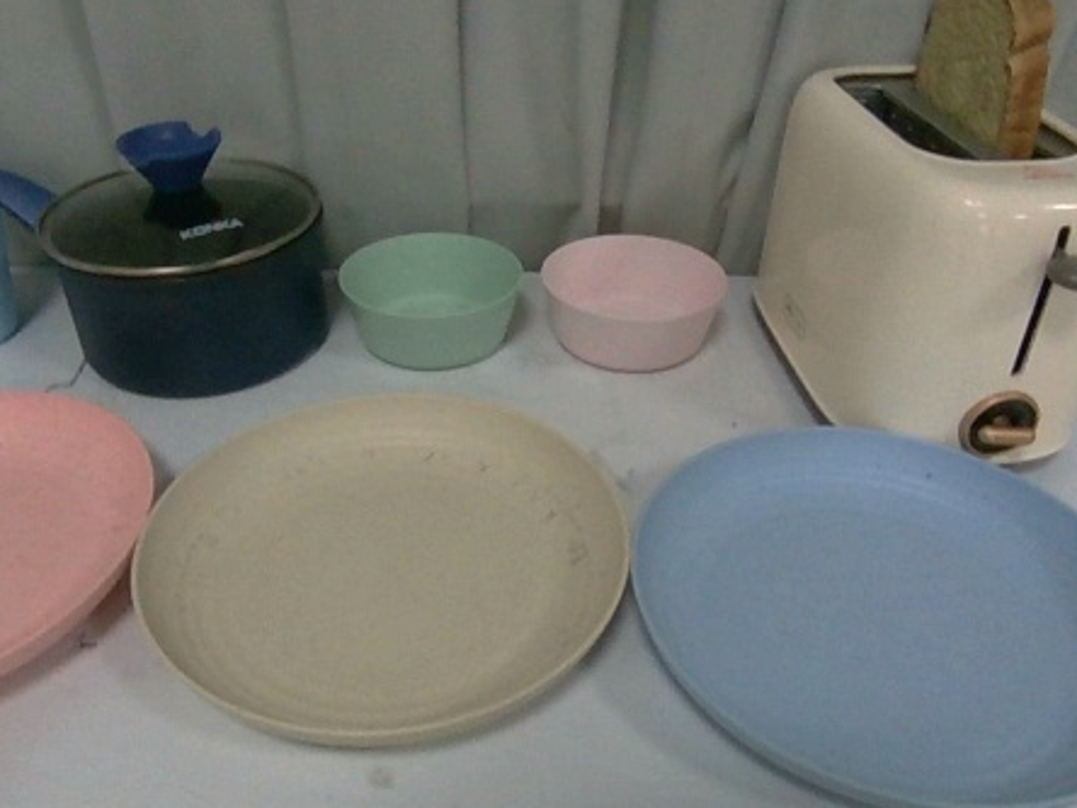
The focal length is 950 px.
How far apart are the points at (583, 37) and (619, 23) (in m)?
0.03
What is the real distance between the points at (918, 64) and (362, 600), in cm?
45.0
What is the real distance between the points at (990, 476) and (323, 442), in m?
0.35
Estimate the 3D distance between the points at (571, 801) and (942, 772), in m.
0.14
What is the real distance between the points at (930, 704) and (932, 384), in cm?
21.7
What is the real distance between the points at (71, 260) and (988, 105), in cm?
51.1
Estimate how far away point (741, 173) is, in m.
0.64
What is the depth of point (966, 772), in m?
0.37
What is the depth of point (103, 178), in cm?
61.1
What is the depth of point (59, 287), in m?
0.58
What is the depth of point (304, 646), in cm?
40.7
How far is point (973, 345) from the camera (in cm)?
50.3
